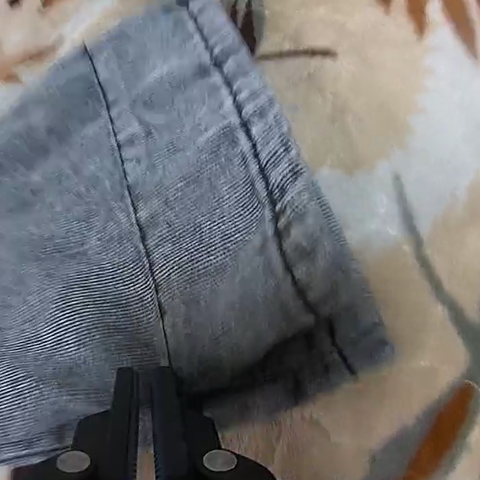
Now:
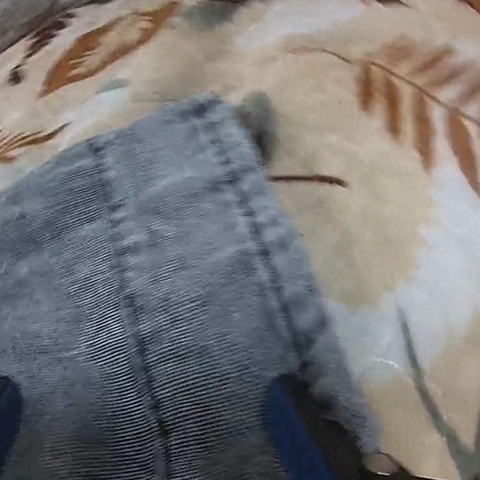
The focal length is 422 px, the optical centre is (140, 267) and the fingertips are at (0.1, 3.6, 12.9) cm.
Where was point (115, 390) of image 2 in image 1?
[125, 278]
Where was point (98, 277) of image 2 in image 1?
[102, 173]
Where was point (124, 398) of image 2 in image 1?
[134, 285]
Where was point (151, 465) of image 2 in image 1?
[158, 346]
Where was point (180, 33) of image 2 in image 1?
out of view
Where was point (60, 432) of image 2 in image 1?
[80, 323]
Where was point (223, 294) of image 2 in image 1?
[211, 170]
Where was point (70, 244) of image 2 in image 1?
[75, 145]
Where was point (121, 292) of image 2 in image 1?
[122, 184]
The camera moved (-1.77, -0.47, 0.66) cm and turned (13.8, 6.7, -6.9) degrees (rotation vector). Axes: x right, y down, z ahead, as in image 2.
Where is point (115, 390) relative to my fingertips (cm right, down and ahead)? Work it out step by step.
In image 1: (125, 278)
Lens distortion: small
Corrected for the turn = (125, 278) rotated by (-13.8, -6.7, 6.9) degrees = (66, 378)
Disparity in x = 66 - 115 = -49 px
Pixels from centre = 66 - 140 = -74 px
Depth = (focal length × move right - pixels from centre × move ahead) / disparity = (422 × (-1.77) - (-74) × 0.66) / (-49) = (-746.94 - (-48.84)) / (-49) = -698.1 / (-49) = 14.2 cm
Right of the camera = (x - centre x) × depth / focal length = (115 - 140) × 14.2 / 422 = -0.8 cm
Down from the camera = (y - centre y) × depth / focal length = (390 - 267) × 14.2 / 422 = 4.1 cm
From the fingertips = (right, down, depth) - fingertips = (-0.8, 4.1, 14.2) - (0.1, 3.6, 12.9) = (-0.9, 0.5, 1.3) cm
Between the fingers? maybe
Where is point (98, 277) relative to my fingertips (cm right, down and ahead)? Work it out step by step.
In image 1: (102, 173)
Lens distortion: small
Corrected for the turn = (102, 173) rotated by (-13.8, -6.7, 6.9) degrees = (58, 269)
Disparity in x = 58 - 98 = -40 px
Pixels from centre = 58 - 140 = -82 px
Depth = (focal length × move right - pixels from centre × move ahead) / disparity = (422 × (-1.77) - (-82) × 0.66) / (-40) = (-746.94 - (-54.12)) / (-40) = -692.82 / (-40) = 17.3 cm
Right of the camera = (x - centre x) × depth / focal length = (98 - 140) × 17.3 / 422 = -1.7 cm
Down from the camera = (y - centre y) × depth / focal length = (277 - 267) × 17.3 / 422 = 0.4 cm
From the fingertips = (right, down, depth) - fingertips = (-1.7, 0.4, 17.3) - (0.1, 3.6, 12.9) = (-1.8, -3.2, 4.4) cm
Between the fingers? no
